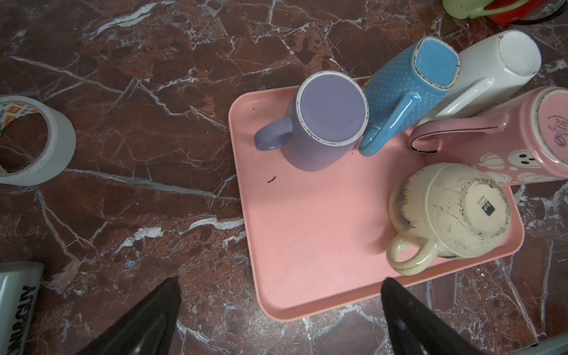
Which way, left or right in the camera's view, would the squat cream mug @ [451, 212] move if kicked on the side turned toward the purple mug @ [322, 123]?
Right
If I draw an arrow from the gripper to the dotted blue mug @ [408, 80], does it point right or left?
Right
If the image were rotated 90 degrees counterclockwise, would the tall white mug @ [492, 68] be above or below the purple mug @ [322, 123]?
Above
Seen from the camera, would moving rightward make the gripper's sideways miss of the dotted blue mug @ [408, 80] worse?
No
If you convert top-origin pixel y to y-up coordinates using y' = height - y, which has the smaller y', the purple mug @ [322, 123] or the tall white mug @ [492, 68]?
The purple mug
